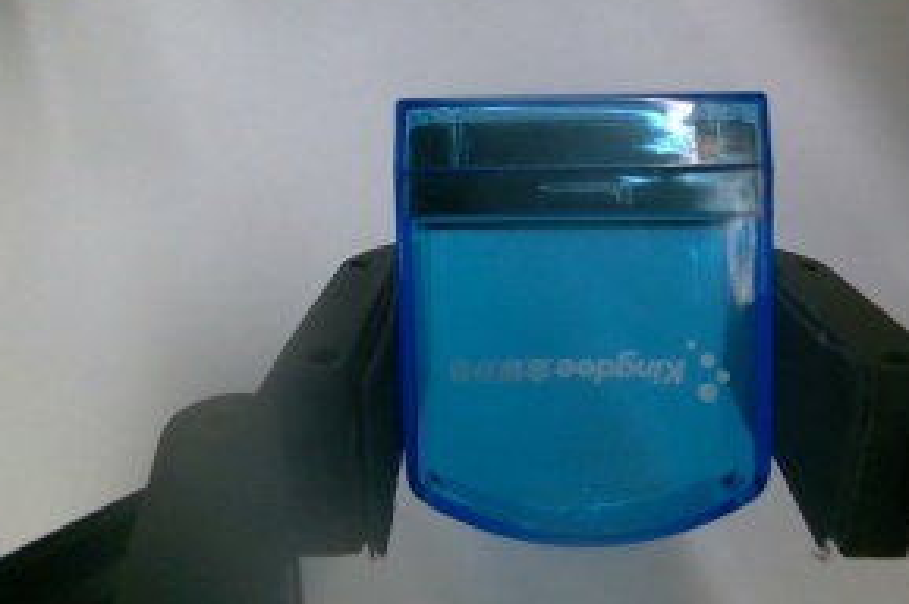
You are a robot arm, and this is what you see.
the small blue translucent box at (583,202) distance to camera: 3 inches.
